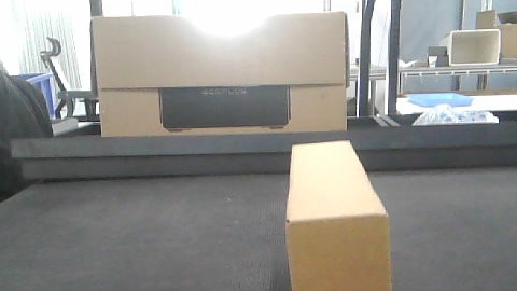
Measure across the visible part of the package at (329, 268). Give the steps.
True size ≈ 5.2 cm
Endpoints: (290, 271), (390, 265)
Apparent size = sqrt((390 - 290)^2 + (271 - 265)^2) = 100 px
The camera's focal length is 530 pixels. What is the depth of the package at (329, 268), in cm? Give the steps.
Distance from the camera = focal length * true size / apparent size = 530 * 5.2 / 100 = 27.6 cm
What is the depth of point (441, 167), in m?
1.023
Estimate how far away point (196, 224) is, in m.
0.747
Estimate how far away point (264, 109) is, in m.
1.024
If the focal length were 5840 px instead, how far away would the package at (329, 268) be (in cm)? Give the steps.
Distance from the camera = focal length * true size / apparent size = 5840 * 5.2 / 100 = 303.7 cm
